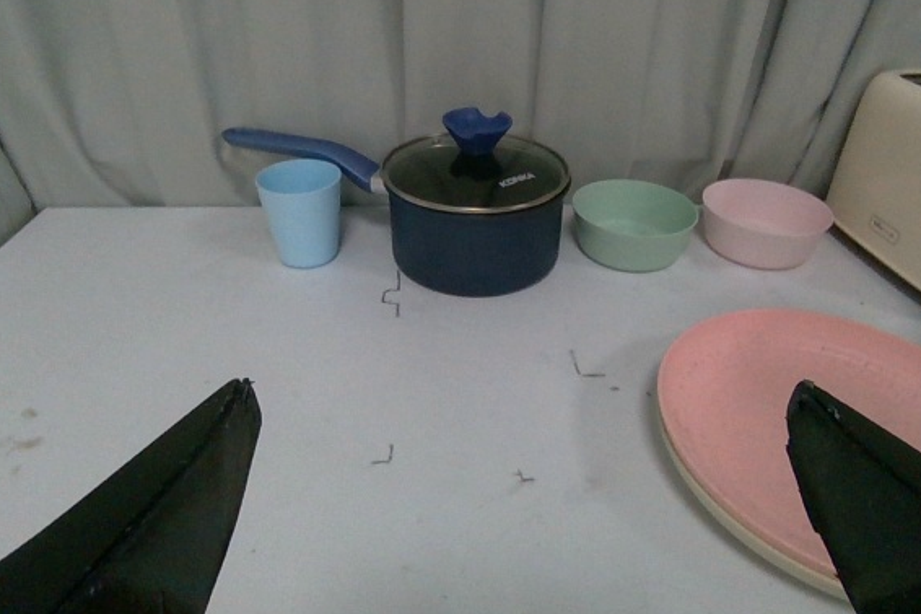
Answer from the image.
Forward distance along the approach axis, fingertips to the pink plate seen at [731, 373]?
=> 29 cm or so.
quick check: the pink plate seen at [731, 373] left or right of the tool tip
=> Going by the photo, right.
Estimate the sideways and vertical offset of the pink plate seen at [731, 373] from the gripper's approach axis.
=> It's 20 cm to the right and 25 cm down in the gripper's frame.
